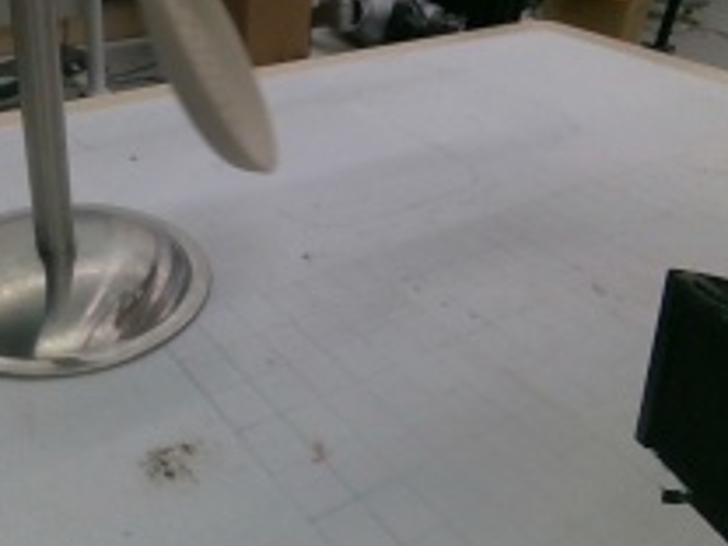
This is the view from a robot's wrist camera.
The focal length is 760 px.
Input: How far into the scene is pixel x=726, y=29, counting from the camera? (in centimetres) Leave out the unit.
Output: 365.8
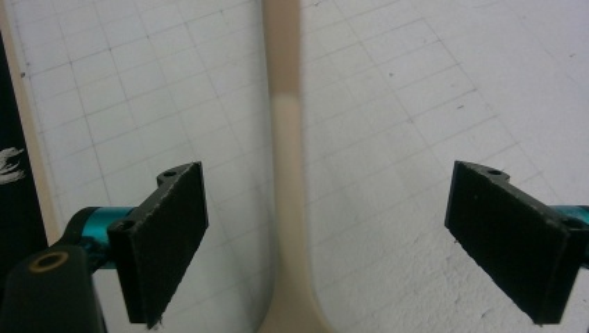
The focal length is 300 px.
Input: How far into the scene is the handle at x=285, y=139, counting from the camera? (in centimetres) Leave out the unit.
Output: 16.7
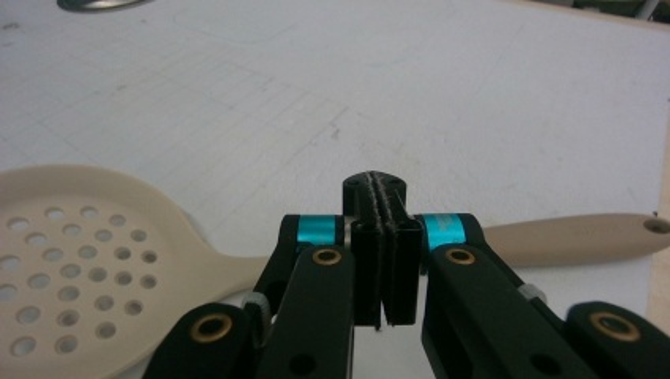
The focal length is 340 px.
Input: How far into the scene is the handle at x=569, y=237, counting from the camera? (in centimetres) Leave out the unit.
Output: 15.9
